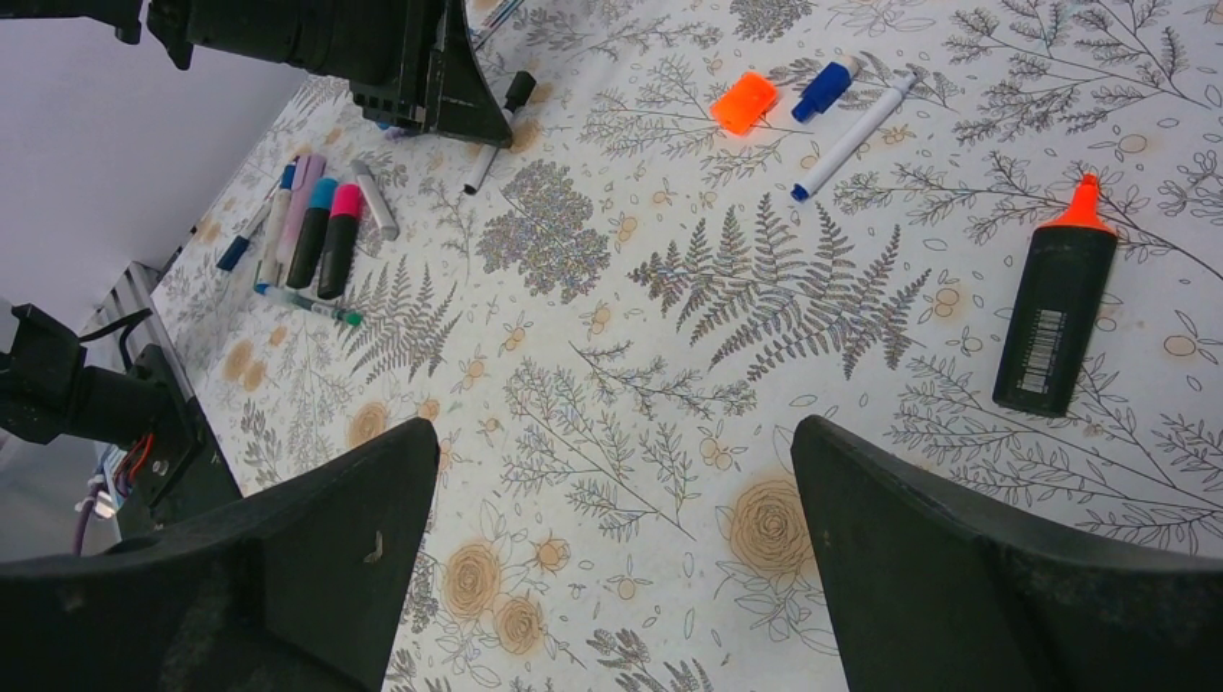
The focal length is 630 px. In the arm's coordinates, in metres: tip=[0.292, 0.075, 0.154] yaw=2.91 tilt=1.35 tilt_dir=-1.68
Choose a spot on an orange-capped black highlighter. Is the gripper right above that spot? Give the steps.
Orange-capped black highlighter: at (1072, 248)
Where the gripper would land: (790, 527)
Offset right in the image ≈ 0.126 m
Offset up in the image ≈ 0.089 m
Image right, in the arm's axes = (cos(yaw), sin(yaw)) = (cos(2.91), sin(2.91)) = (-0.973, 0.230)
Image up, in the arm's axes = (-sin(yaw), cos(yaw)) = (-0.230, -0.973)
Move = offset right × image right + offset up × image up = 0.126 × (-0.973, 0.230) + 0.089 × (-0.230, -0.973) = (-0.143, -0.058) m
Target = tip + move = (0.292, 0.075) + (-0.143, -0.058) = (0.149, 0.017) m
Distance to move = √((-0.143)² + (-0.058)²) = 0.154 m
Lined up (within 0.02 m)? 0.154 ≥ 0.02, so no
